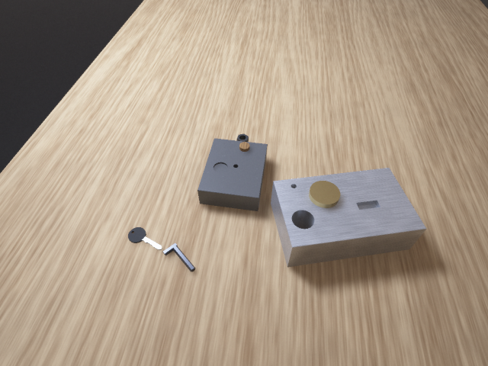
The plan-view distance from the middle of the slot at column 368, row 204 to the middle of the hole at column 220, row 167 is 22.5 centimetres.
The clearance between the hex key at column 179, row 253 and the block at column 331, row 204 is 12.3 centimetres.
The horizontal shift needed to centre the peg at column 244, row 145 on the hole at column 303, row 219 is 17.4 centimetres.
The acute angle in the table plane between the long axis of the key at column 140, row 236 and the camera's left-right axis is 21°.
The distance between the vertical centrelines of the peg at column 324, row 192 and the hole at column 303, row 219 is 5.1 centimetres.
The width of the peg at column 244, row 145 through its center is 1.7 centimetres.
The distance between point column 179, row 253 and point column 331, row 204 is 21.7 centimetres.
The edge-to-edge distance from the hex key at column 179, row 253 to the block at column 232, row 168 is 7.8 centimetres.
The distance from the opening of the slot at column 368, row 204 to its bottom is 0.7 centimetres.
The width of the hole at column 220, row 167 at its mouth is 2.3 centimetres.
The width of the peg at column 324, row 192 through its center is 4.2 centimetres.
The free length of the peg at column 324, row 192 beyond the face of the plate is 0.9 centimetres.
